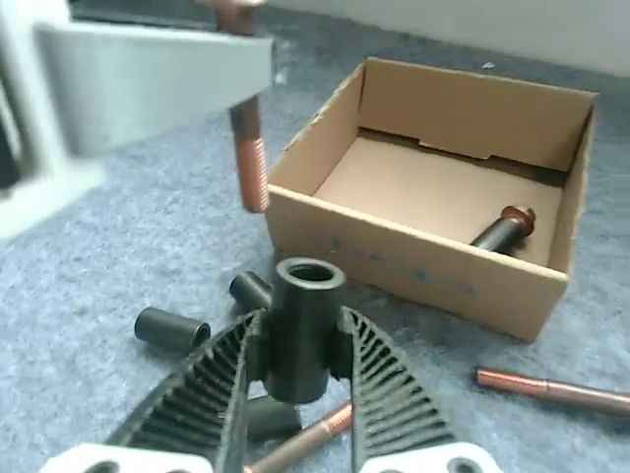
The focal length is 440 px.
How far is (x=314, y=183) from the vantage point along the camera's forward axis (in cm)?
29.6

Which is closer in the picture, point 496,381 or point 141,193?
point 496,381

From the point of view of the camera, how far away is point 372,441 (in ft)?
0.259

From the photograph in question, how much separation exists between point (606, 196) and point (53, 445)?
1.105ft

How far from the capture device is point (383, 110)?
1.075 feet

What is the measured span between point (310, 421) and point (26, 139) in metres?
0.168

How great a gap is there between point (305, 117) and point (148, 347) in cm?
22.4

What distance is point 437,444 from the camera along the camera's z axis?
7.8 centimetres

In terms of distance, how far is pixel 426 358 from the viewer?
0.712ft

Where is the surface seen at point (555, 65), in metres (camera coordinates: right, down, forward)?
(0.208, -0.155, 0.403)

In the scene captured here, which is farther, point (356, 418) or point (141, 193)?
point (141, 193)

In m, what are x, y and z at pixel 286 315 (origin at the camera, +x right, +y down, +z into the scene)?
(-0.010, 0.020, 0.112)

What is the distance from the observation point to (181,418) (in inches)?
3.27

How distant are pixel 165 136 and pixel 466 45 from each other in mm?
300

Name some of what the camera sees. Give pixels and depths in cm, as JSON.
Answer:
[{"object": "sleeve", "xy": [303, 314], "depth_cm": 11.1}, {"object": "box", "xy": [412, 267], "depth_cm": 22.0}]

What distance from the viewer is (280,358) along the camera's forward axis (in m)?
0.116

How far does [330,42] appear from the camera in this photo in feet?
1.535

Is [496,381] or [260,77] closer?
[260,77]
